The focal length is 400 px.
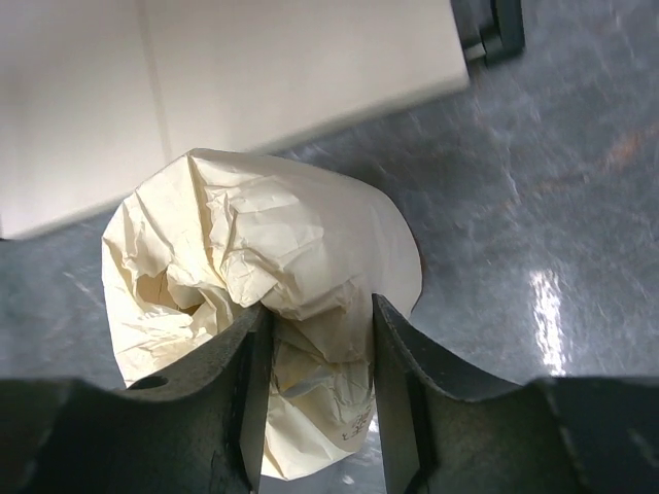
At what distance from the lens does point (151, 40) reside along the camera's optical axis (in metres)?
0.32

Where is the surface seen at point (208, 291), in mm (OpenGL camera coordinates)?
(-39, -14, -130)

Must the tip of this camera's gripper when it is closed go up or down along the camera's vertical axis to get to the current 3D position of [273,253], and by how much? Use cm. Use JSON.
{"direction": "up", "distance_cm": 1.9}

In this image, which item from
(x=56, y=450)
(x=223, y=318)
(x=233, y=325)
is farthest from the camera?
(x=223, y=318)

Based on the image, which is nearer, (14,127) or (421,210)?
(421,210)

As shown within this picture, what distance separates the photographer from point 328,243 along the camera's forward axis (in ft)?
0.41

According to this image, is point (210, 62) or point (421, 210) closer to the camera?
point (421, 210)

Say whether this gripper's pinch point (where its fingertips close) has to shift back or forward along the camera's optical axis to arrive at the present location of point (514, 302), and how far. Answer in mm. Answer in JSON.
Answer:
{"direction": "forward", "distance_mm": 108}

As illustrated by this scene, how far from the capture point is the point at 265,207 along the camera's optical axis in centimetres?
12.4

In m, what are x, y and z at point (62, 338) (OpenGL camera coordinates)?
(-0.280, -0.095, -0.419)

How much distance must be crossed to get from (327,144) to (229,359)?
237mm

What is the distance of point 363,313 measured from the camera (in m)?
0.13

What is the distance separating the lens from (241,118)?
11.65 inches

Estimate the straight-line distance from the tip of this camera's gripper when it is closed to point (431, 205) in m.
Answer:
0.15

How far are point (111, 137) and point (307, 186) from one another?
28.9 centimetres

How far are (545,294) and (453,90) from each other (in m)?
0.14

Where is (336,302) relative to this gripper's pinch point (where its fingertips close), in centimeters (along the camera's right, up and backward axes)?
(0.5, 0.4, 2.4)

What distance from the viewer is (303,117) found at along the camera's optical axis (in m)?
0.28

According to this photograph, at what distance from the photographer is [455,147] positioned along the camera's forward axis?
0.27 m

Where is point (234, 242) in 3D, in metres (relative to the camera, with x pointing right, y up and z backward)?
(-0.029, 0.002, -0.124)

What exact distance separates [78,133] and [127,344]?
292 mm

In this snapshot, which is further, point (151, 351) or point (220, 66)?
point (220, 66)

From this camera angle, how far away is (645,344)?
233 mm

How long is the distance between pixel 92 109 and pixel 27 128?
0.09m

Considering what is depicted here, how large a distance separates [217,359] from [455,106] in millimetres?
240

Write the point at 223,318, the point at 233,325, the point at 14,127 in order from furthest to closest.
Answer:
the point at 14,127
the point at 223,318
the point at 233,325

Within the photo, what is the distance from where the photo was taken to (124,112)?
1.111ft
